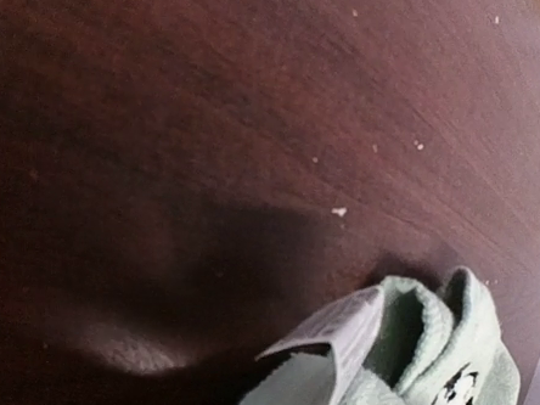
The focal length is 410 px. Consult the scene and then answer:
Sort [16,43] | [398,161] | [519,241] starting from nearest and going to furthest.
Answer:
[16,43] < [398,161] < [519,241]

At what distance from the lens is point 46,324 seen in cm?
6.2

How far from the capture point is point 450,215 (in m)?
0.163

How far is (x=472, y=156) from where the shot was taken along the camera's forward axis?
173 millimetres

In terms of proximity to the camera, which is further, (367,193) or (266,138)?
(367,193)

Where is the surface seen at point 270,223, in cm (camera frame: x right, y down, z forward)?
(0.0, 0.5, 9.5)

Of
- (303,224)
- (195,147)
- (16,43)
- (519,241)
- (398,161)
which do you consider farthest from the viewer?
(519,241)

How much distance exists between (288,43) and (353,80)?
26 mm

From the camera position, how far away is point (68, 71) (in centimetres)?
6.0

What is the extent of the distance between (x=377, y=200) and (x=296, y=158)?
0.125 ft

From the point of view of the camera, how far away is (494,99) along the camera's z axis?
0.186 meters

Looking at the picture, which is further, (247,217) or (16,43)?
(247,217)

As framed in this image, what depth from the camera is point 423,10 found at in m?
0.129

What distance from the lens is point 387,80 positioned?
0.389 feet

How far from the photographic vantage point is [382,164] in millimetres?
122

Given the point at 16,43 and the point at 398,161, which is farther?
the point at 398,161

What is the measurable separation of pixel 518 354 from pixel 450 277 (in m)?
0.310

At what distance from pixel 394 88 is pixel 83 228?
99 millimetres

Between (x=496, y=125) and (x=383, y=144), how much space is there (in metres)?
0.114

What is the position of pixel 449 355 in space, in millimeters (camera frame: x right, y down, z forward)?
(65, 55, 131)

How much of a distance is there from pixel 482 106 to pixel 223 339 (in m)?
0.161

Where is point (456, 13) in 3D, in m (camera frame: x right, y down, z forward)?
(0.076, -0.081, 0.147)

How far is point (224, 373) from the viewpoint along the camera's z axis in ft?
0.299
